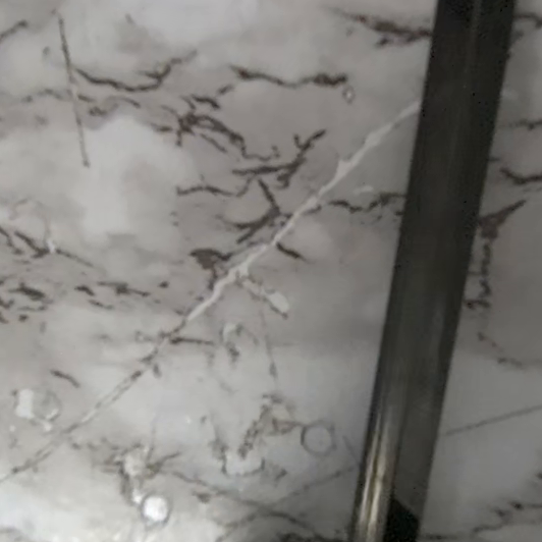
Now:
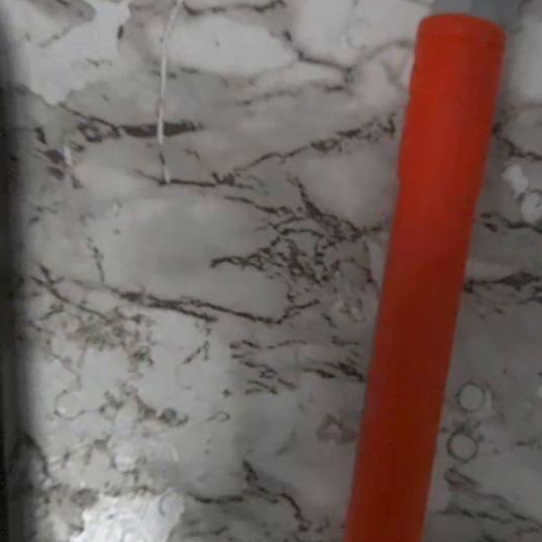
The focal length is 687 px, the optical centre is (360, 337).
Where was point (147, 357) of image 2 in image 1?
out of view
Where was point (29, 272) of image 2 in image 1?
out of view
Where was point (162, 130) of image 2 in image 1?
out of view
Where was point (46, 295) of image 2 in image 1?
out of view
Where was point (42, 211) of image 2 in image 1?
out of view
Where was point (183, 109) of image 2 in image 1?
out of view
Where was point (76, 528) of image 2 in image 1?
out of view
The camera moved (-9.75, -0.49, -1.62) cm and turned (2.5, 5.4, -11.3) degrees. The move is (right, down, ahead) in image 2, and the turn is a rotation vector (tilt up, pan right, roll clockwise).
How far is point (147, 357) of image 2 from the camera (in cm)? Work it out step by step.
In image 1: out of view, so can't triangulate
Depth by eye ~ 12.2 cm
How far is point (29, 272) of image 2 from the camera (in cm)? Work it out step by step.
In image 1: out of view, so can't triangulate
Depth by eye ~ 12.1 cm
